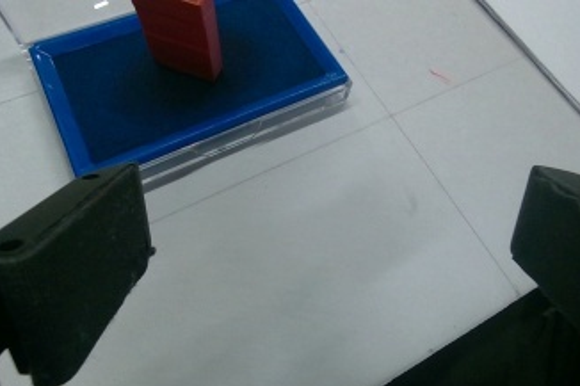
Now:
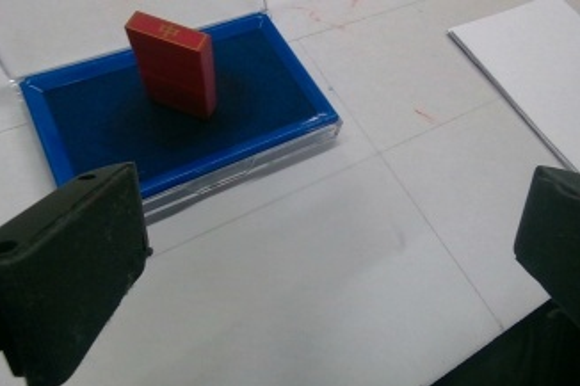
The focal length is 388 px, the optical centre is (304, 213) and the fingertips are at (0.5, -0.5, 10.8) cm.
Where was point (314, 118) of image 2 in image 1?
[322, 78]
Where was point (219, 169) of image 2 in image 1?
[226, 131]
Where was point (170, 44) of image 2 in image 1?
[172, 1]
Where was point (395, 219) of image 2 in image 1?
[408, 183]
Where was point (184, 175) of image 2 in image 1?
[191, 136]
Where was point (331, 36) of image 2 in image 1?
out of view
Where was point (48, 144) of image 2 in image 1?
[58, 112]
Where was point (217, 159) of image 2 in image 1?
[225, 120]
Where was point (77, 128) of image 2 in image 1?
[85, 93]
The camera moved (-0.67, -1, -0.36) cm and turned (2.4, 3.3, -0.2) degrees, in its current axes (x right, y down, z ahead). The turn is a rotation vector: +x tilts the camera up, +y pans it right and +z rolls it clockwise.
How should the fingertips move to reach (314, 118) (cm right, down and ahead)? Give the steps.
Same point in image 1: (322, 78)
Lens distortion: small
With the camera's turn undone = (322, 78) rotated by (-2.4, -3.3, 0.2) degrees = (300, 96)
Parallax in y = 96 - 118 = -22 px
Pixels from centre = 96 - 213 = -117 px
Depth = (focal length * move down - pixels from centre * move ahead) / parallax = (388 * (-1) - (-117) * (-0.36)) / (-22) = (-388 - 42.12) / (-22) = -430.12 / (-22) = 19.6 cm
Right of the camera = (x - centre x) * depth / focal length = (314 - 304) * 19.6 / 388 = 0.5 cm
Down from the camera = (y - centre y) * depth / focal length = (118 - 213) * 19.6 / 388 = -4.8 cm
Offset = (right, down, depth) - fingertips = (0.5, -4.8, 19.6) - (0.5, -0.5, 10.8) = (0.0, -4.3, 8.8) cm
Would the fingertips close on that exact spot? no
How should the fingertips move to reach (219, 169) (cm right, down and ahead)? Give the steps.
Same point in image 1: (226, 131)
Lens distortion: small, but the parallax is too slight for a reliable depth
Estimated depth ~ 18.1 cm
Right of the camera = (x - centre x) * depth / focal length = (219 - 304) * 18.1 / 388 = -4.0 cm
Down from the camera = (y - centre y) * depth / focal length = (169 - 213) * 18.1 / 388 = -2.1 cm
Offset = (right, down, depth) - fingertips = (-4.0, -2.1, 18.1) - (0.5, -0.5, 10.8) = (-4.5, -1.6, 7.3) cm
Would the fingertips close on that exact spot? no
